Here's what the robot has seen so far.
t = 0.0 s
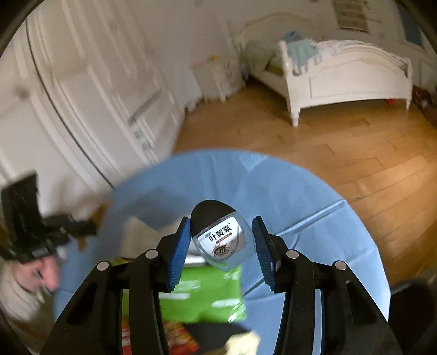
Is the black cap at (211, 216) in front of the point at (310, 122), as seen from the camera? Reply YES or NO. YES.
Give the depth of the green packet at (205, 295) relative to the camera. 0.132 meters.
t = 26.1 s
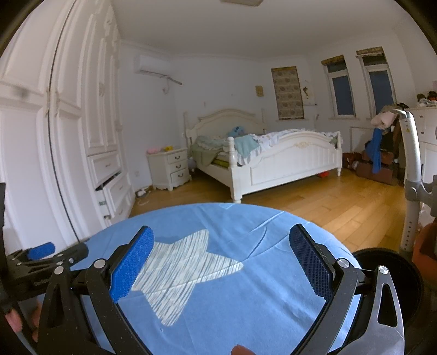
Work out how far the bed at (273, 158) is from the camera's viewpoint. 1.689 meters.
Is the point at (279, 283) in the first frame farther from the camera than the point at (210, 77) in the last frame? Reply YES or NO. NO.
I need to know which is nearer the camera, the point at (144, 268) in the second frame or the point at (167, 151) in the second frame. The point at (144, 268) in the second frame.
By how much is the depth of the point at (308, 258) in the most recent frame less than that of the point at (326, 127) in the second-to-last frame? 1.073 meters.
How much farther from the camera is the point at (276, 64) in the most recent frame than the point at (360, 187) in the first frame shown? 2.708 meters.
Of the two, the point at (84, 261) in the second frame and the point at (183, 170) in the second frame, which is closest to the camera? The point at (84, 261) in the second frame.
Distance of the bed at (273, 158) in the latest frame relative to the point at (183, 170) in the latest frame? 1.627 meters.
